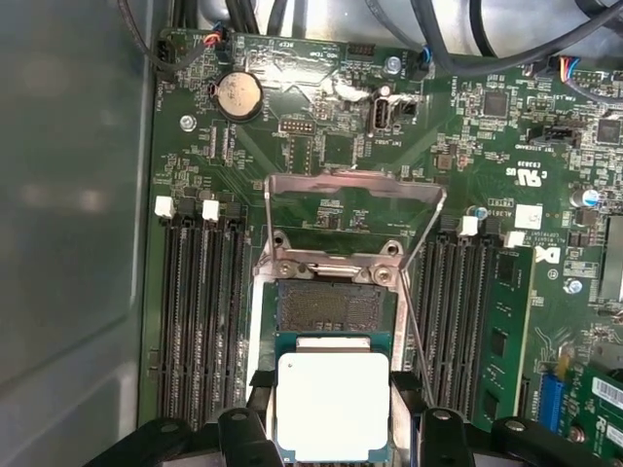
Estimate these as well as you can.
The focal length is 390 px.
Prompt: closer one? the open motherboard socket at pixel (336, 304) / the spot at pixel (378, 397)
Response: The spot at pixel (378, 397) is nearer.

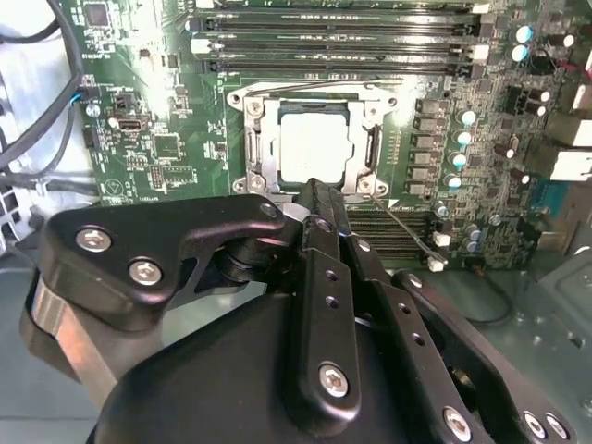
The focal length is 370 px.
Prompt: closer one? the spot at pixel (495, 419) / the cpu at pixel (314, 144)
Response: The spot at pixel (495, 419) is nearer.

